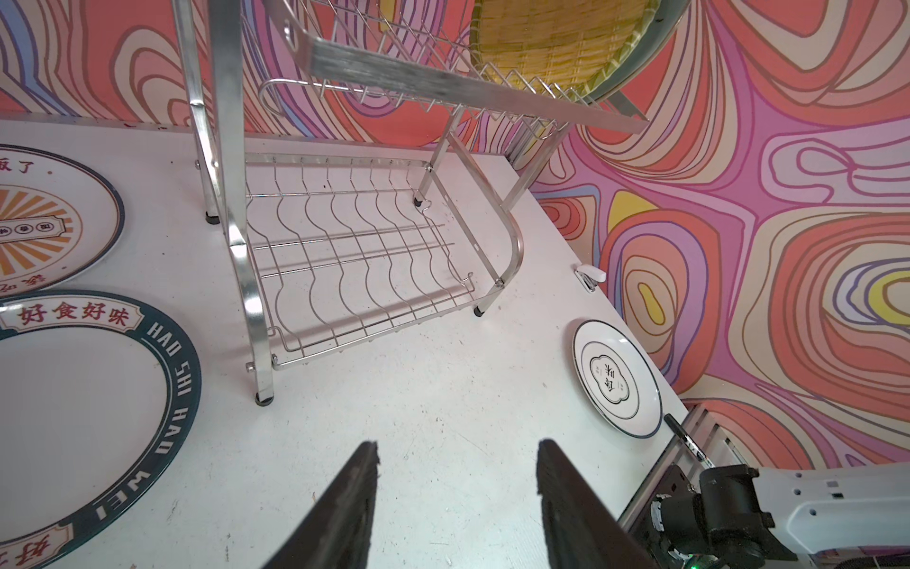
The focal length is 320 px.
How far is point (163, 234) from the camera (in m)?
0.37
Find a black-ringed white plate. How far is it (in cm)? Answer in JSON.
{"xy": [99, 378], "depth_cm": 27.4}
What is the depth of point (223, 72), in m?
0.15
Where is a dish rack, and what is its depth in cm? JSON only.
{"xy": [333, 226], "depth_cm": 48.1}
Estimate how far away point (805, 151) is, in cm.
50.5
